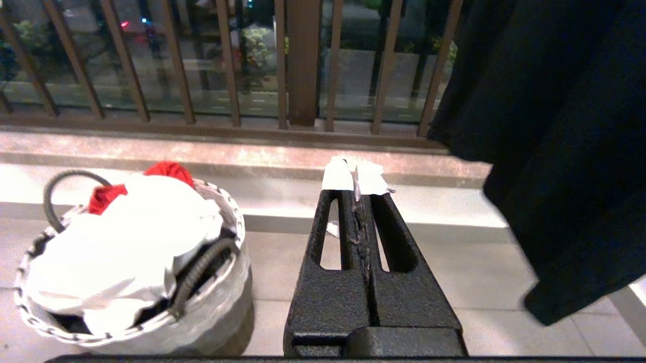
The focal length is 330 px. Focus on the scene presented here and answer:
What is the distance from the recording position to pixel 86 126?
90.7cm

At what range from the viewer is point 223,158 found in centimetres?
88.9

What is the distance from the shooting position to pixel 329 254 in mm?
997

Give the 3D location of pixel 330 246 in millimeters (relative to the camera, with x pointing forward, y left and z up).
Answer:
(1015, -19, -198)

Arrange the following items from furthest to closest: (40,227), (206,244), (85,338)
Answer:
(40,227), (206,244), (85,338)

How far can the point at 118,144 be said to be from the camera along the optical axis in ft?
2.977

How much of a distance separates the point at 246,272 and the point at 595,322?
919 mm

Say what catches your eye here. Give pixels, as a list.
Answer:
- dark hanging garment [565,150]

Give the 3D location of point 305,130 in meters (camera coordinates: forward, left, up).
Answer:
(0.913, 0.054, 0.143)

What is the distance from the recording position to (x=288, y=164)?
34.64 inches

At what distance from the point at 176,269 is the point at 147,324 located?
88 millimetres

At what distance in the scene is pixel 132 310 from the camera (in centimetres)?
48.6

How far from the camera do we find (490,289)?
926 millimetres

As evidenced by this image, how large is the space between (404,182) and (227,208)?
467mm

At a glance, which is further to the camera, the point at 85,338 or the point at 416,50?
the point at 416,50

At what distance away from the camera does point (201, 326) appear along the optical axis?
544 mm

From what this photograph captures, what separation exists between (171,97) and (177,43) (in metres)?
0.163

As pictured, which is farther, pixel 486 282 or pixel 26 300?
pixel 486 282
